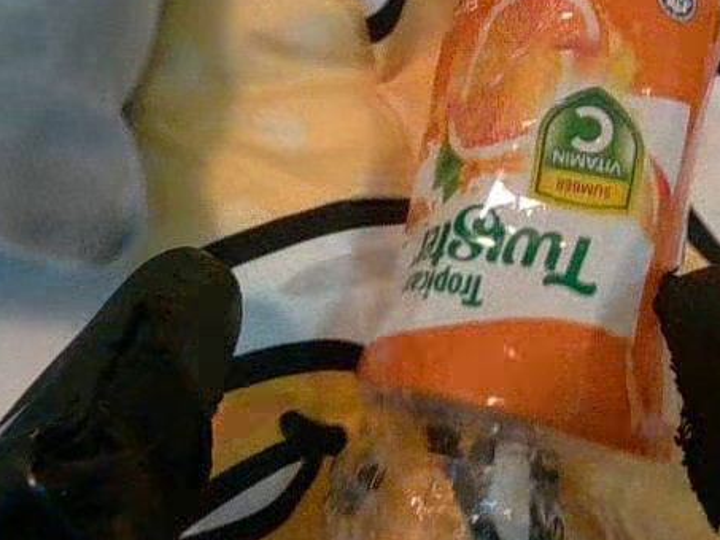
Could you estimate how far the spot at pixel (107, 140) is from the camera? About 116 millimeters from the camera.
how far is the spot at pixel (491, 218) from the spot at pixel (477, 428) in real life Estimated: 34 millimeters.
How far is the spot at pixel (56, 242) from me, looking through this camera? It's roughly 105 millimeters from the lens.
